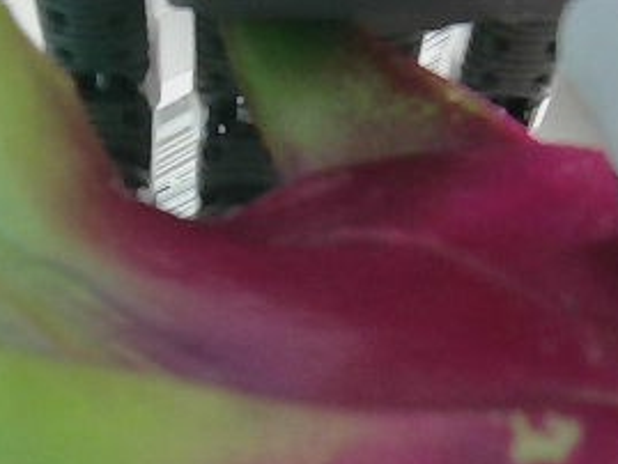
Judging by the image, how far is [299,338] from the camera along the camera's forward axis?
8.7 cm

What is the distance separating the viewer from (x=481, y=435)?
8.2 centimetres

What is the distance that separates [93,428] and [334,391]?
0.066ft

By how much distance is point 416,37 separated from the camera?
0.113 meters

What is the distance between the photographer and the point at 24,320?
0.090 m

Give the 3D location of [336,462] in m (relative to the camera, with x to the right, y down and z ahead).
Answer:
(0.002, 0.018, 0.083)

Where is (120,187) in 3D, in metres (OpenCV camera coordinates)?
(-0.017, -0.004, 0.094)

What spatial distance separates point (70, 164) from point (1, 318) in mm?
15

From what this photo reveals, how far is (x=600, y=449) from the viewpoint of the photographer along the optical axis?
81 millimetres

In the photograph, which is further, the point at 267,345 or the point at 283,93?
the point at 283,93

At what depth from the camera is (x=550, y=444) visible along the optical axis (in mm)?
81

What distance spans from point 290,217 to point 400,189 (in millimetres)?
10

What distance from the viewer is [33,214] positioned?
0.089 meters

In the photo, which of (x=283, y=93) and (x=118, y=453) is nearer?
(x=118, y=453)

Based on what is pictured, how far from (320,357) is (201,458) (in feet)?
0.041

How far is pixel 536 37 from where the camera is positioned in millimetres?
134

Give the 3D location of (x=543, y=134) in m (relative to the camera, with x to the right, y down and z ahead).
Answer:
(0.026, -0.011, 0.121)

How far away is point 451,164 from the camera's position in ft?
0.326

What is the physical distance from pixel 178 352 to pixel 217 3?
0.123ft
